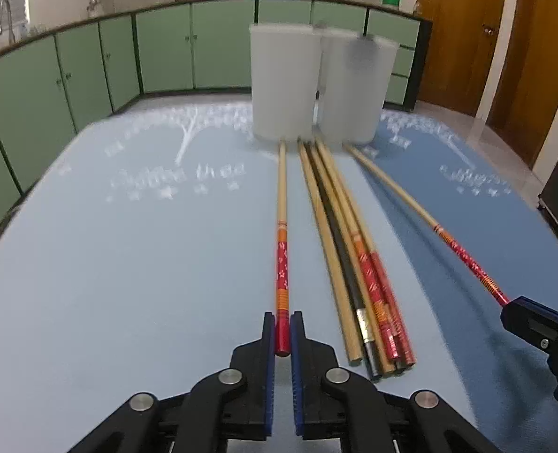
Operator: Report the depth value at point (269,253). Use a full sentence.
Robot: Point (269,253) lies at roughly 185 mm from the camera.
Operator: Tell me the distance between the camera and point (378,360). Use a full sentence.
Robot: Point (378,360) appears at a camera distance of 129 mm.
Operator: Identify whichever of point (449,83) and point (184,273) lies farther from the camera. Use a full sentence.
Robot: Of point (449,83) and point (184,273), the camera is farther from point (449,83).
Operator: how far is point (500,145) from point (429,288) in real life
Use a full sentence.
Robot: Going straight from point (429,288) to point (500,145) covers 2544 mm.
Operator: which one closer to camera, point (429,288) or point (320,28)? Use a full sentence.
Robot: Of point (429,288) and point (320,28), nearest the camera position is point (429,288).
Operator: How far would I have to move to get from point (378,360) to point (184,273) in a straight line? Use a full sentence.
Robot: The distance of point (378,360) from point (184,273) is about 124 mm.
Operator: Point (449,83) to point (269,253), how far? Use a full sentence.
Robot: The distance from point (449,83) to point (269,253) is 2889 mm.
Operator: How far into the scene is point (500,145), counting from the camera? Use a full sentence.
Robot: The camera's distance to point (500,145) comes out to 1831 mm.
